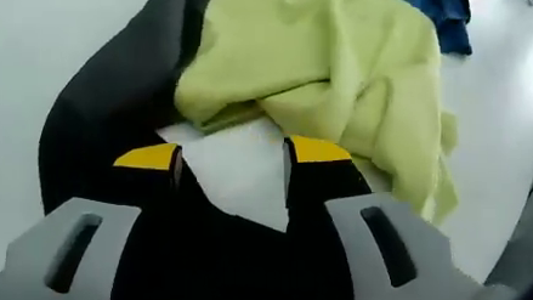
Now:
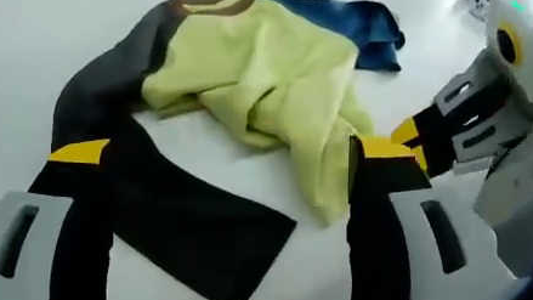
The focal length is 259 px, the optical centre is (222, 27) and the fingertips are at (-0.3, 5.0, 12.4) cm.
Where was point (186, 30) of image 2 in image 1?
out of view
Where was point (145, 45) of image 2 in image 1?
[172, 19]
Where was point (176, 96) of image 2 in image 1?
[227, 104]
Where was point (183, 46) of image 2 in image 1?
[226, 20]
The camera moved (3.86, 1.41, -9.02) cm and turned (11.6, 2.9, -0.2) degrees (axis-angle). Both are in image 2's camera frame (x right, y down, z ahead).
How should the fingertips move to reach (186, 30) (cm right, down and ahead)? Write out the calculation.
In image 1: out of view, so can't triangulate
Depth by eye ≈ 33.6 cm
Right of the camera = (x − centre x) × depth ÷ focal length = (186 − 222) × 33.6 ÷ 259 = -4.7 cm
Down from the camera = (y − centre y) × depth ÷ focal length = (30 − 27) × 33.6 ÷ 259 = 0.4 cm
Offset = (right, down, depth) − fingertips = (-4.7, 0.4, 33.6) − (-0.3, 5.0, 12.4) = (-4.4, -4.6, 21.2) cm
Would closing now pinch that exact spot? no
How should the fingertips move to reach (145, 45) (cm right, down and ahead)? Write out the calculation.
In image 1: (172, 19)
Lens distortion: small
Without the rotation = (172, 19) rotated by (-11.6, -2.9, 0.2) degrees = (157, 72)
Parallax in y = 72 − 45 = 27 px
Pixels from centre = 72 − 27 = 45 px
Depth = (focal length × move down − pixels from centre × move ahead) ÷ parallax = (259 × 1.41 − 45 × (-9.02)) ÷ 27 = (365.19 − (-405.9)) ÷ 27 = 771.09 ÷ 27 = 28.6 cm
Right of the camera ≈ -8.8 cm
Down from the camera ≈ 2.1 cm
Offset = (right, down, depth) − fingertips = (-8.8, 2.1, 28.6) − (-0.3, 5.0, 12.4) = (-8.5, -2.9, 16.2) cm
Would closing now pinch that exact spot? no
